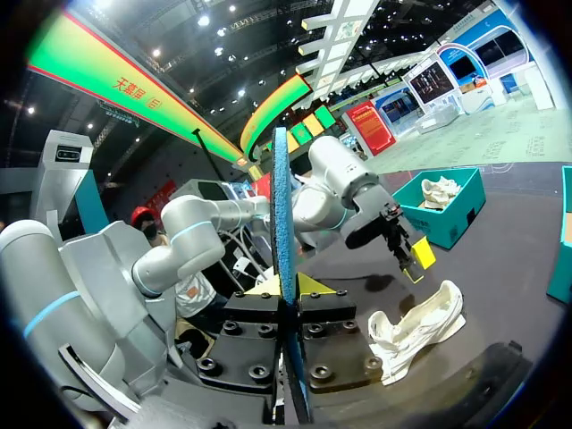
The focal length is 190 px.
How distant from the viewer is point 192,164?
7.081m

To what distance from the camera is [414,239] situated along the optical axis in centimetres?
20.6

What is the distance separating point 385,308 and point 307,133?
318.83 inches

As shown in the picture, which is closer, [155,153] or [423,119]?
[423,119]

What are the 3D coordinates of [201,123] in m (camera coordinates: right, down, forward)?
(-3.290, -3.043, 6.054)

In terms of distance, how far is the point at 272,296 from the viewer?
0.285 ft

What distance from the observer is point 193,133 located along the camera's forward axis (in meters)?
6.292

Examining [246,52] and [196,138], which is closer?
[246,52]

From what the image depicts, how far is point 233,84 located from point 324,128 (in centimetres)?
422.4

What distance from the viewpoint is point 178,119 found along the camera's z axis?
17.328 feet

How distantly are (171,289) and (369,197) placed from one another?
643mm

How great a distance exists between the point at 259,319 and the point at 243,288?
90.84 inches

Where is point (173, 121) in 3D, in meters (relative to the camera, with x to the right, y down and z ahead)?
(-4.011, -2.917, 5.191)

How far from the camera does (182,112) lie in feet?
16.891

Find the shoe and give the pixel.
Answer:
(416, 326)

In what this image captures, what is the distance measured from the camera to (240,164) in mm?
8165

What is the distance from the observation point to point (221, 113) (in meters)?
6.805

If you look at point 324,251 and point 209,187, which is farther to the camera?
point 209,187

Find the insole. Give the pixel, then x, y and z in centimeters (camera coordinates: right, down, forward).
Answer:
(284, 269), at (-0.3, 3.3, 9.4)
